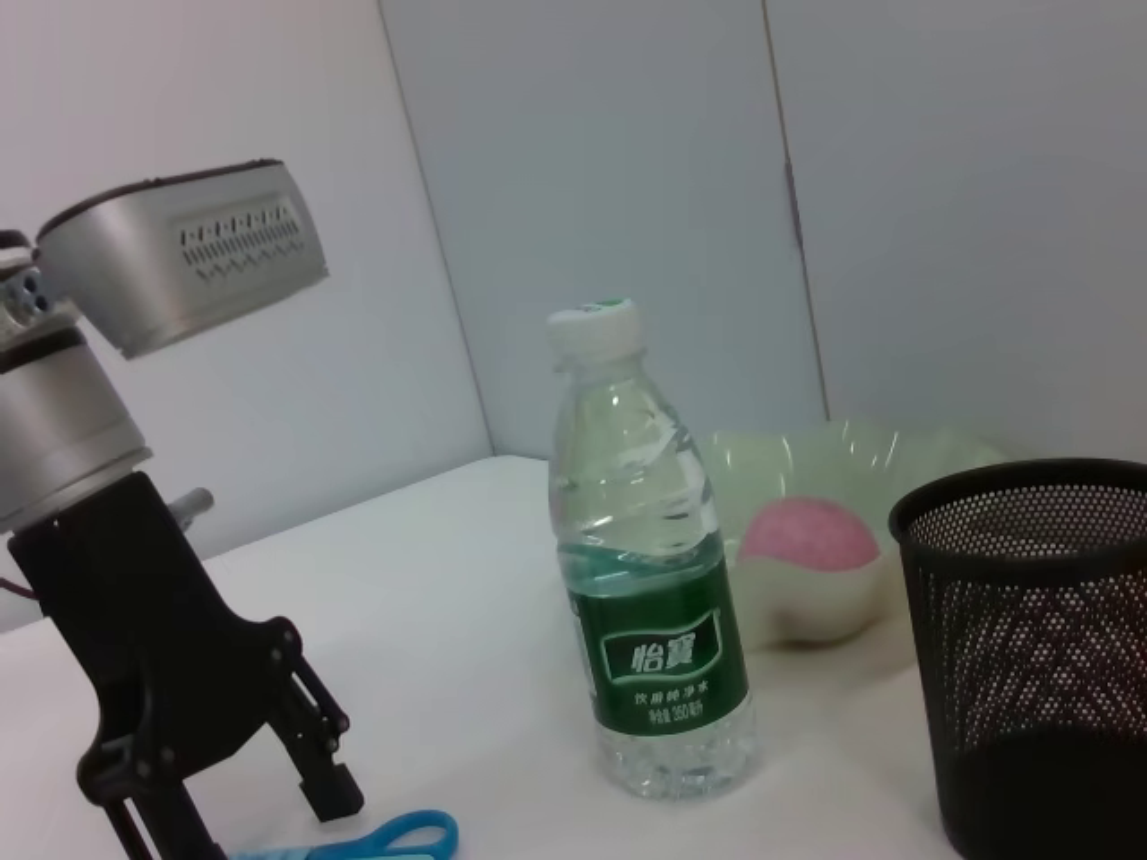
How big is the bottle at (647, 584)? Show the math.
Real size ≈ 17.8 cm
Edge pixels: (588, 304), (692, 795)
Size in the image = sqrt((692 - 588)^2 + (795 - 304)^2) = 502 px
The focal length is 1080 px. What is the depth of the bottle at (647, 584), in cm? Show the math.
Depth = focal length * real size / size in the image = 1080 * 17.8 / 502 = 38.3 cm
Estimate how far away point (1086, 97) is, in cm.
47.0
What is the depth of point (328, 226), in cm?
88.6
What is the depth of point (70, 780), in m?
0.511
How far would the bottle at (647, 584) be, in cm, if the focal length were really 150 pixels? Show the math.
Depth = focal length * real size / size in the image = 150 * 17.8 / 502 = 5.3 cm
